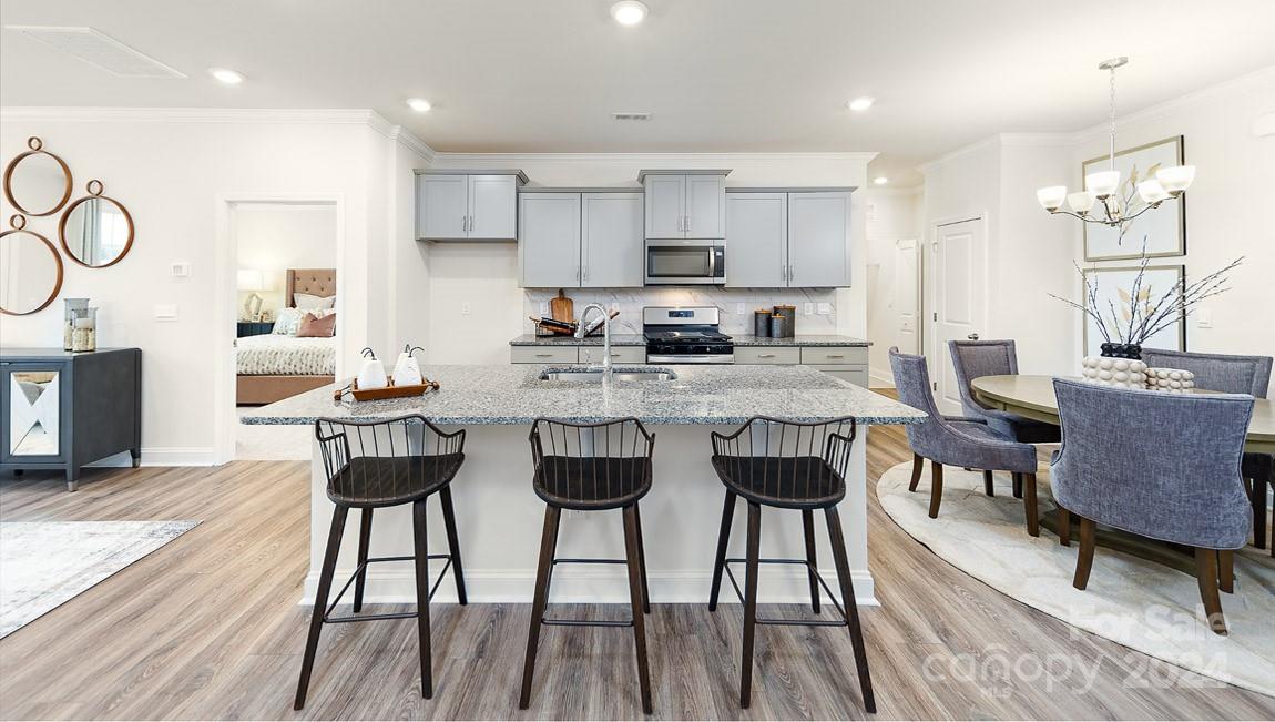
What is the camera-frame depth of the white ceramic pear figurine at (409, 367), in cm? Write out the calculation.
Edge pixels: (408, 344), (408, 386)
Real size across the view ≈ 15.7 cm
Apparent size = 386 - 344 = 42 px
Focal length ≈ 560 px
Distance = focal length * real size / apparent size = 560 * 15.7 / 42 = 209.3 cm
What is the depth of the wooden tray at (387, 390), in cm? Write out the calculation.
Edge pixels: (334, 390), (438, 389)
Real size across the view ≈ 37.3 cm
Apparent size = sqrt((438 - 334)^2 + (390 - 389)^2) = 104 px
Distance = focal length * real size / apparent size = 560 * 37.3 / 104 = 200.8 cm
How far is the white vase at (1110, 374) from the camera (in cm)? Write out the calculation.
Edge pixels: (1081, 369), (1148, 376)
Real size across the view ≈ 30.1 cm
Apparent size = sqrt((1148 - 1081)^2 + (376 - 369)^2) = 67 px
Distance = focal length * real size / apparent size = 560 * 30.1 / 67 = 251.6 cm
